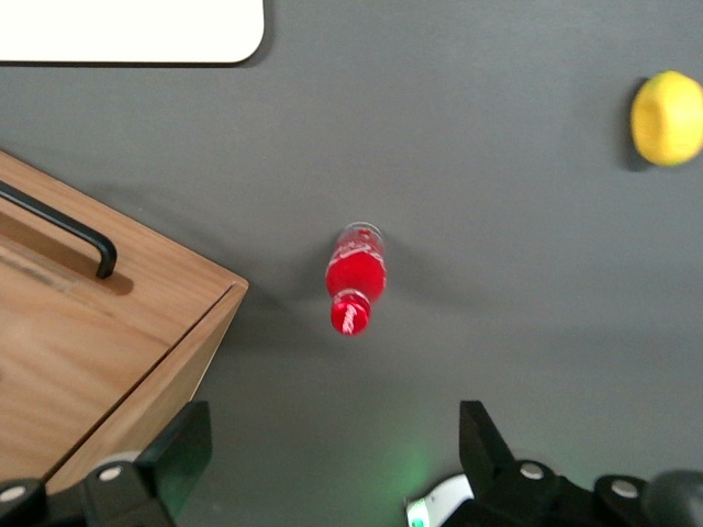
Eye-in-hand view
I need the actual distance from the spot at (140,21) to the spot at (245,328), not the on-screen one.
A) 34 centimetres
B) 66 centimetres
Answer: A) 34 centimetres
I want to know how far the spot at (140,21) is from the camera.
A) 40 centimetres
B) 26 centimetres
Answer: A) 40 centimetres
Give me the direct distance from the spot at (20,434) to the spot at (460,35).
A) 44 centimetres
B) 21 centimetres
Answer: A) 44 centimetres
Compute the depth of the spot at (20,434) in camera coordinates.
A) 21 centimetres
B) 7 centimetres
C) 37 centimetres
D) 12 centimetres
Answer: A) 21 centimetres
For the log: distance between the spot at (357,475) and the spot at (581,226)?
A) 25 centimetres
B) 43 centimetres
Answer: B) 43 centimetres
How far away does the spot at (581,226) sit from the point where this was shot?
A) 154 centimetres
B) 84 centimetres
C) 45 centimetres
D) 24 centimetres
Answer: C) 45 centimetres
